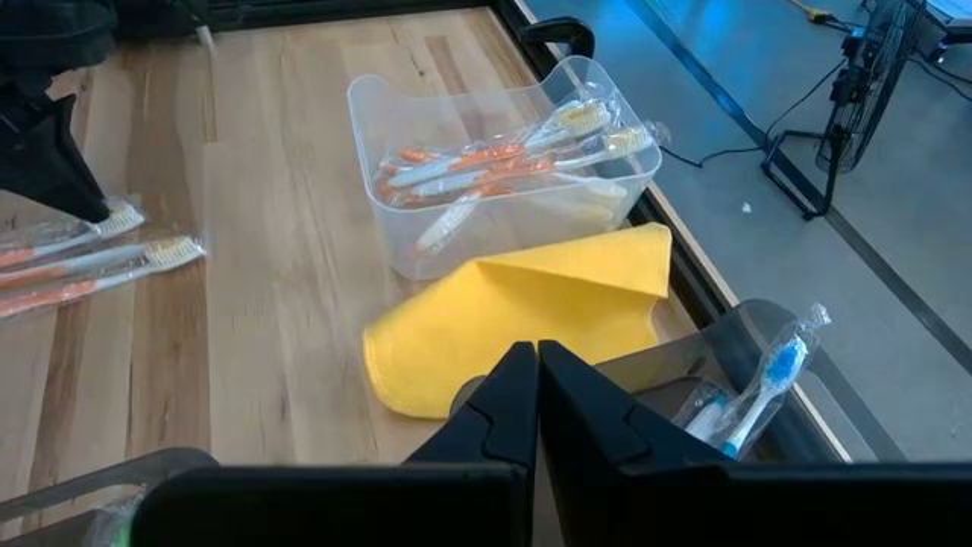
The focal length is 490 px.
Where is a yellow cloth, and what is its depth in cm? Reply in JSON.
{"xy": [571, 290], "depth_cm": 32.6}
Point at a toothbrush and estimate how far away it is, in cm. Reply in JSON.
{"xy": [167, 252], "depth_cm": 34.3}
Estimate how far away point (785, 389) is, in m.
0.247
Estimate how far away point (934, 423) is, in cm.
129.8
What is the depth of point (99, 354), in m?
0.299
